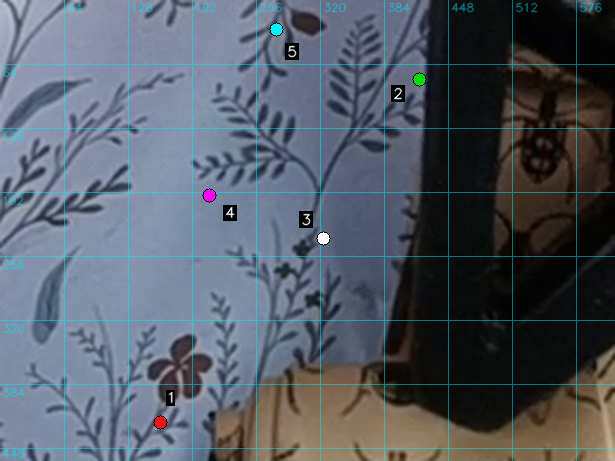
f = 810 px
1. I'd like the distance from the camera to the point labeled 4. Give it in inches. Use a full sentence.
The point labeled 4 sits 7.5 inches from the camera.
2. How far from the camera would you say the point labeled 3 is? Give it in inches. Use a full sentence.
From the lens, the point labeled 3 is about 7.1 inches away.
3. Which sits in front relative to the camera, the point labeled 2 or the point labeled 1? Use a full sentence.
The nearer to the camera, of the point labeled 2 and the point labeled 1, is the point labeled 1.
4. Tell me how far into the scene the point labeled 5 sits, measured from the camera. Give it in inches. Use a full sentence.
In camera coordinates, the point labeled 5 has a depth of 8.6 inches.
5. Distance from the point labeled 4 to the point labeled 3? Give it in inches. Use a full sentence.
As the crow flies, the point labeled 3 to the point labeled 4 is 1.2 inches.
